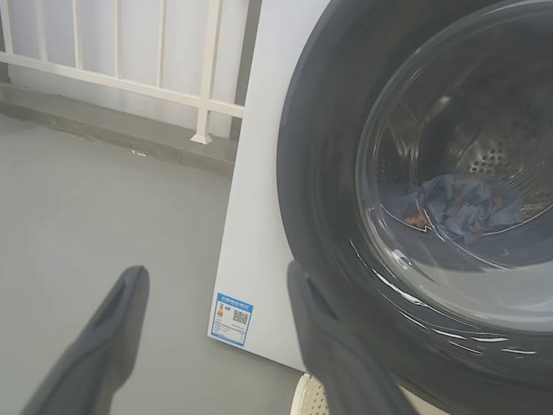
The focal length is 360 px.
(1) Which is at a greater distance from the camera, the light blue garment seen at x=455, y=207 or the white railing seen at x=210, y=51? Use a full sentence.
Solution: Comparing the white railing seen at x=210, y=51 and the light blue garment seen at x=455, y=207, the more distant object is the white railing.
